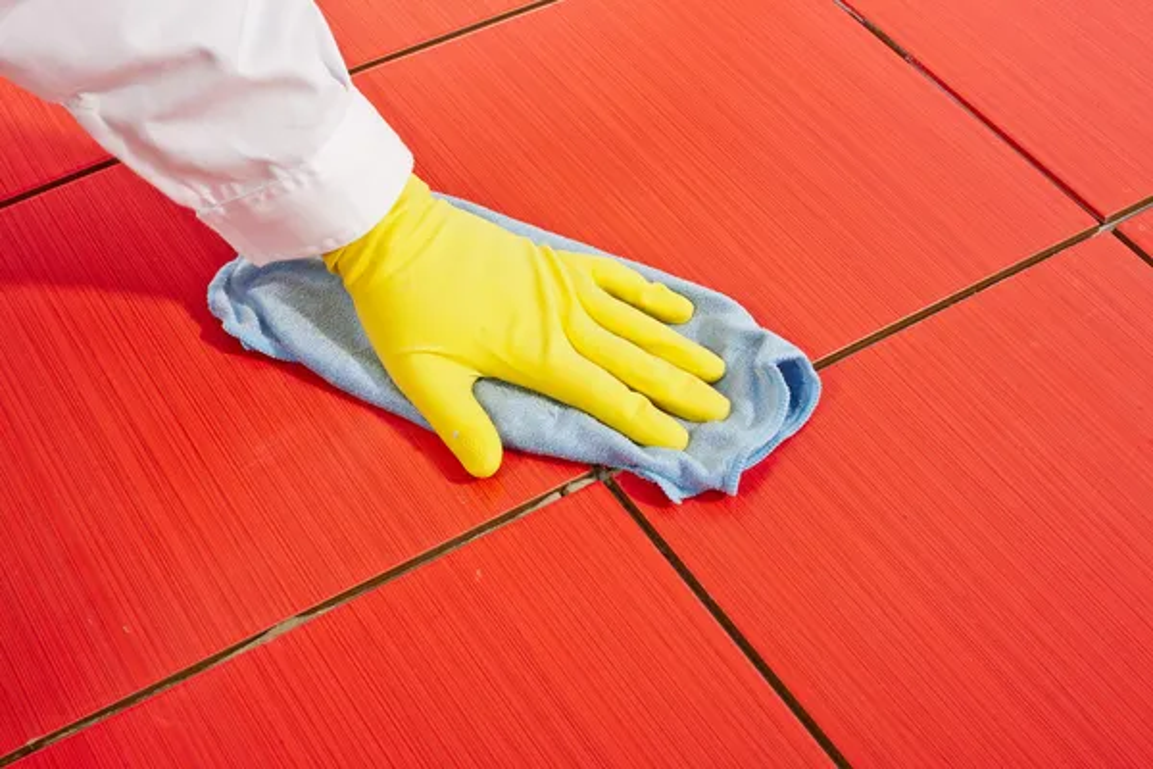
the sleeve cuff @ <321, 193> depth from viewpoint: 29.3 in
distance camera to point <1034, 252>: 34.4 in
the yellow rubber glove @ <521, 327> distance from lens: 31.0 in
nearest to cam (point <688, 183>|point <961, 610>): point <961, 610>
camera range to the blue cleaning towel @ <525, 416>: 30.9 in
